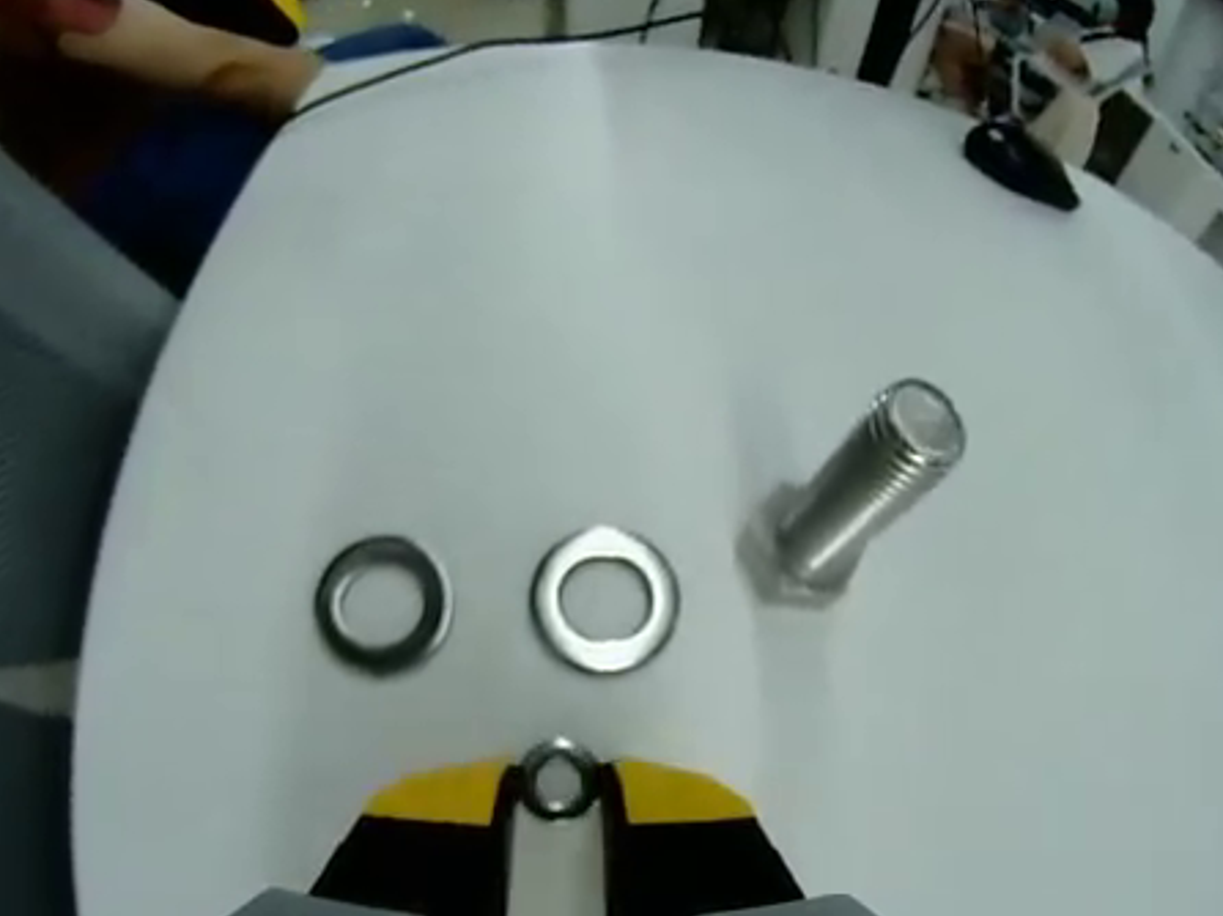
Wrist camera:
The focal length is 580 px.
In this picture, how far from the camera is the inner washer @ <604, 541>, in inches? 5.7
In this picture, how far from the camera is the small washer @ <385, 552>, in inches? 5.7
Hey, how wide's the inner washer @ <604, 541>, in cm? 3.6
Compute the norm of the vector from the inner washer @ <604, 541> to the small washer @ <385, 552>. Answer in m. 0.056
